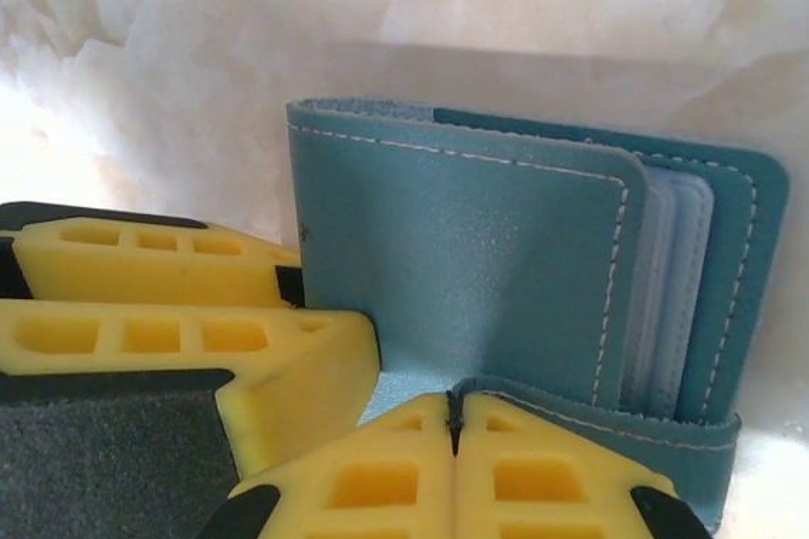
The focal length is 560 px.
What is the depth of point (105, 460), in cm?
6.9
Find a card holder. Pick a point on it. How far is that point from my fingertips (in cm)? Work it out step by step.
Where the fingertips would meet: pixel (458, 425), depth: about 9.3 cm
Card holder: pixel (480, 233), depth: about 8.7 cm
Forward = object depth - fingertip depth = 8.7 - 9.3 = -0.6 cm
Right of the fingertips: about 0.3 cm
Down from the fingertips: about -3.2 cm
Total distance = sqrt(forward^2 + right^2 + down^2) = sqrt((-0.6)^2 + 0.3^2 + (-3.2)^2) = 3.3 cm
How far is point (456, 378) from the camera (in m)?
0.100
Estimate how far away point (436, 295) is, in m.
0.096
